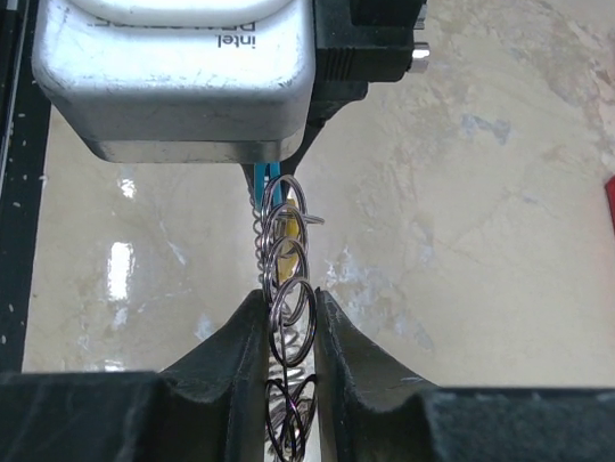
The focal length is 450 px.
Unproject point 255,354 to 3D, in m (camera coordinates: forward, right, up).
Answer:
(0.093, -0.011, -0.026)

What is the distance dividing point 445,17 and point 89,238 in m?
0.459

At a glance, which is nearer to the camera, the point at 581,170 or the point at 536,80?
the point at 581,170

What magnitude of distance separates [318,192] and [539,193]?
0.764 ft

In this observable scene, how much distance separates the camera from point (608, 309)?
1.425 feet

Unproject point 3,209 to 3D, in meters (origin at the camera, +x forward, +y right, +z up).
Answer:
(0.378, -0.263, 0.019)

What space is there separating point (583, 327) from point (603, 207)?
137 millimetres

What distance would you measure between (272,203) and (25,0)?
0.469 meters

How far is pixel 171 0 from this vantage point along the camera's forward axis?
0.061m

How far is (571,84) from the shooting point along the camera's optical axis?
527mm

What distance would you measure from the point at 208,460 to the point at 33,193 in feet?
1.350

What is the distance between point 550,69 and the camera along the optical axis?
530 millimetres

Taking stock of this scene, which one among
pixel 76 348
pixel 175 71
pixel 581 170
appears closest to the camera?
pixel 175 71

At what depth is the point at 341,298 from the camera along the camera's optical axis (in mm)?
396

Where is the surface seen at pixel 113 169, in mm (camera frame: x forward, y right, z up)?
(404, -177, 56)

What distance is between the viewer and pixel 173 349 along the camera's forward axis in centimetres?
35.9

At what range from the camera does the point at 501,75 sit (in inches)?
20.27

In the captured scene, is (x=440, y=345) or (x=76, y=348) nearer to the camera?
(x=76, y=348)

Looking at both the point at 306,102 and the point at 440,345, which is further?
the point at 440,345

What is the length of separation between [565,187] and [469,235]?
5.12 inches

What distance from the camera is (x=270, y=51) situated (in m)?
0.065

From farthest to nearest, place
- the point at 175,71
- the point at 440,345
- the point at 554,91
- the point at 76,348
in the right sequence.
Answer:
1. the point at 554,91
2. the point at 440,345
3. the point at 76,348
4. the point at 175,71

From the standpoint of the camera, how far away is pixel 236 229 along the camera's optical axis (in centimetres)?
40.2
